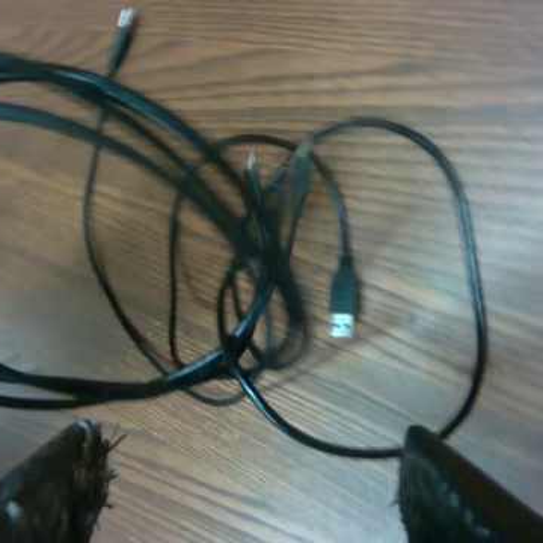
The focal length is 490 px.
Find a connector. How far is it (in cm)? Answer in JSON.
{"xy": [344, 294], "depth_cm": 28.7}
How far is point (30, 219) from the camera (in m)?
0.43
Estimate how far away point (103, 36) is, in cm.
39.6
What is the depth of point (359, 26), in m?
0.29
